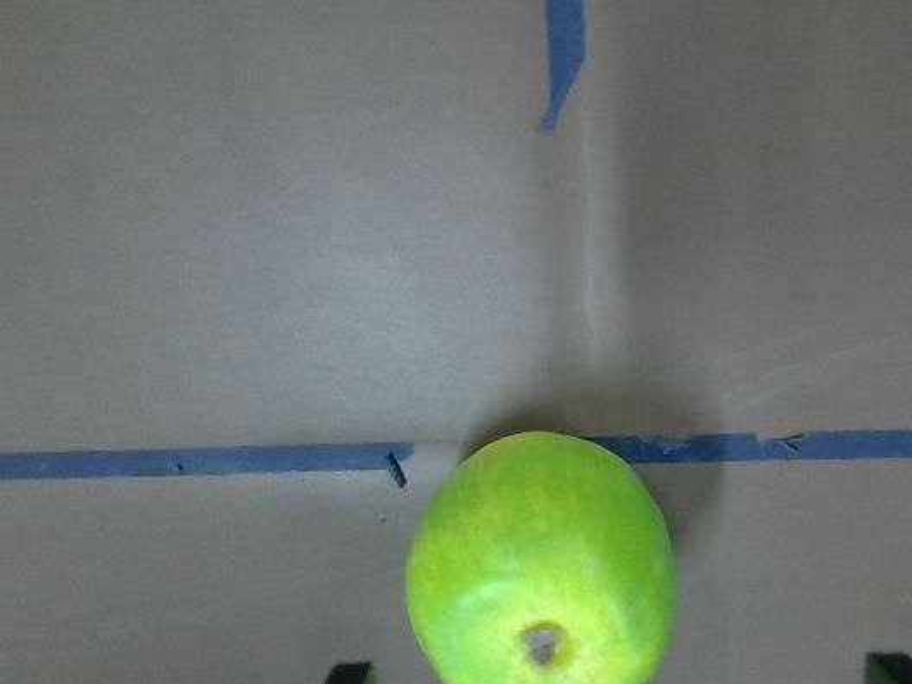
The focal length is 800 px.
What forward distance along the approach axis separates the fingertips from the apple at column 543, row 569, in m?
Approximately 0.041 m.
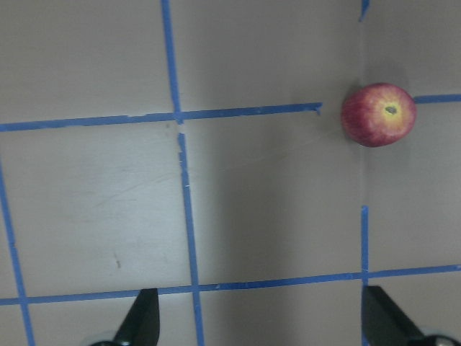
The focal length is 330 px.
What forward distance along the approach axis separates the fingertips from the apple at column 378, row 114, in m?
Approximately 0.221 m.
